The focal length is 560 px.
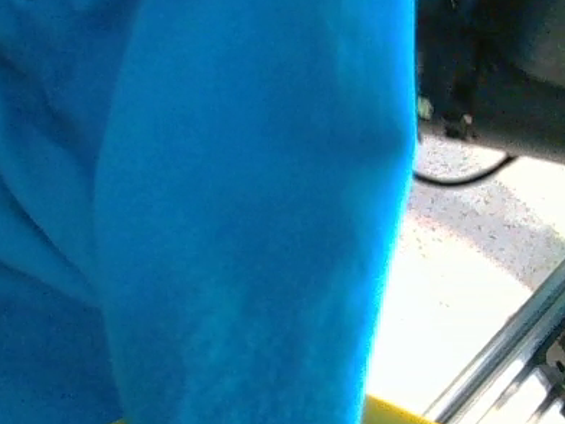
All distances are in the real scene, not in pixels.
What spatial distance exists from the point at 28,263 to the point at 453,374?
317mm

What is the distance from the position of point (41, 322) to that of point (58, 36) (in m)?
0.146

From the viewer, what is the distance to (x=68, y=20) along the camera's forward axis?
28.3 centimetres

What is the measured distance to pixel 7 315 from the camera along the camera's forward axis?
10.78 inches

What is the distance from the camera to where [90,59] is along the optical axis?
0.910 feet

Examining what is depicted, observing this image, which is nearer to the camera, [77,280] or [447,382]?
[77,280]

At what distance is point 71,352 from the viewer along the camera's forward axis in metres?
0.272

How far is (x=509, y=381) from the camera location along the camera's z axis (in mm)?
450

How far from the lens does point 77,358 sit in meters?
0.271

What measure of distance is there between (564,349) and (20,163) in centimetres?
43.0

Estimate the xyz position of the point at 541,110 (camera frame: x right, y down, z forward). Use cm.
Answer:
(8.5, -3.4, 18.6)

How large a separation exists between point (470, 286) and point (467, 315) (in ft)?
0.078

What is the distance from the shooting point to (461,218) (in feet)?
1.549

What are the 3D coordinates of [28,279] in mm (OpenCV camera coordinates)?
(-125, 33, 274)

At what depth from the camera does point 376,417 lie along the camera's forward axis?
75 mm

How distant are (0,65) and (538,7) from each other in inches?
10.60

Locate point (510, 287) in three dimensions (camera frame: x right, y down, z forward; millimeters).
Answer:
(190, 63, 473)

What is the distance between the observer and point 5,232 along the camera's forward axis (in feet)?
0.880

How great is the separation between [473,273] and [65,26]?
0.354 metres
